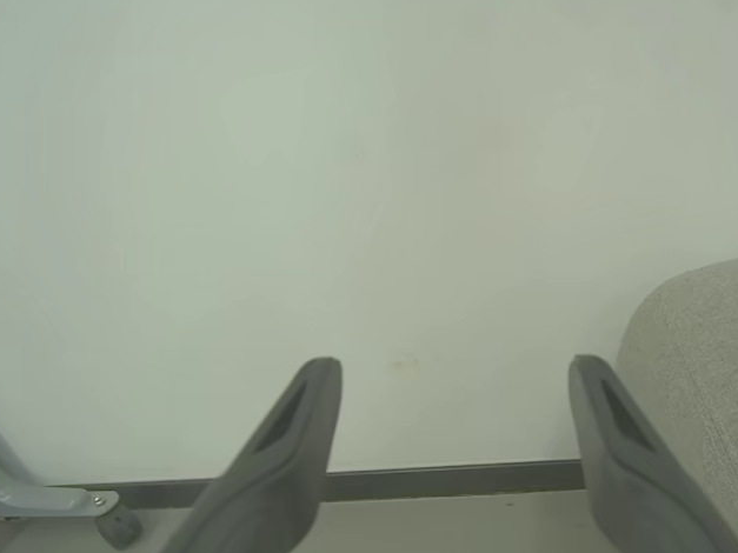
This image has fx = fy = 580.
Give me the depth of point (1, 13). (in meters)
0.634 m
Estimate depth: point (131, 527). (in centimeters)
81.4 cm
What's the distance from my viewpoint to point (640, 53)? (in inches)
19.0 in
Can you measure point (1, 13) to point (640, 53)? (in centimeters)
59.0 cm
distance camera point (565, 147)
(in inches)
20.9 in
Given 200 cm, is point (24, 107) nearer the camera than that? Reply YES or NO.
YES
